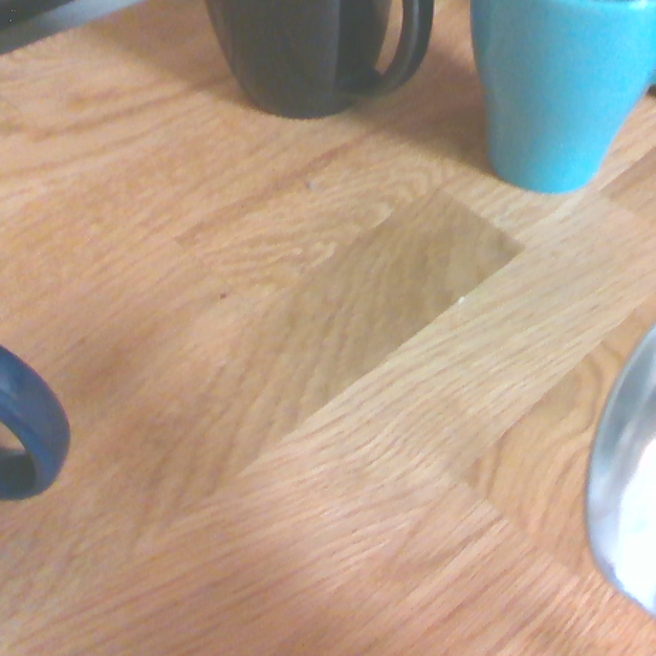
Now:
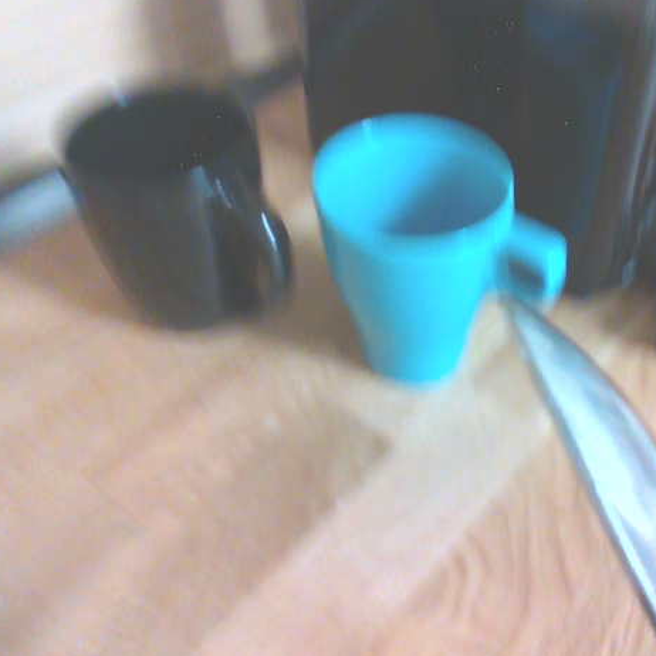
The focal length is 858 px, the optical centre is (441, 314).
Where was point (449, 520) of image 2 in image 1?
[583, 327]
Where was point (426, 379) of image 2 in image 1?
[558, 187]
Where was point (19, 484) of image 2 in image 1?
[104, 239]
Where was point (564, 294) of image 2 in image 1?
out of view
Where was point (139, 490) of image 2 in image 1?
[237, 260]
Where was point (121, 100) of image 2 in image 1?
out of view
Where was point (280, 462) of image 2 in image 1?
[393, 250]
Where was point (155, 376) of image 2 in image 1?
[255, 154]
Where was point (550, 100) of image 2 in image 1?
out of view
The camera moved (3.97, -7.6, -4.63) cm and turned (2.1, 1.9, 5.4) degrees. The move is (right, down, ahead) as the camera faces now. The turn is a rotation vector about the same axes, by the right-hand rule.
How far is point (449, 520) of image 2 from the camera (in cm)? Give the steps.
In image 1: (583, 327)
Lens distortion: small
Without the rotation = (583, 327) rotated by (-2.1, -1.9, -5.4) degrees = (556, 346)
Disparity in y = 346 - 520 = -174 px
Pixels from centre = 346 - 314 = 32 px
Depth = (focal length * move down - pixels from centre * move ahead) / disparity = (858 * (-7.6) - 32 * (-4.63)) / (-174) = (-6520.8 - (-148.16)) / (-174) = -6372.64 / (-174) = 36.6 cm
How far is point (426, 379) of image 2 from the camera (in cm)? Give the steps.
In image 1: (558, 187)
Lens distortion: small
Without the rotation = (558, 187) rotated by (-2.1, -1.9, -5.4) degrees = (518, 210)
Disparity in y = 210 - 379 = -169 px
Pixels from centre = 210 - 314 = -104 px
Depth = (focal length * move down - pixels from centre * move ahead) / disparity = (858 * (-7.6) - (-104) * (-4.63)) / (-169) = (-6520.8 - 481.52) / (-169) = -7002.32 / (-169) = 41.4 cm
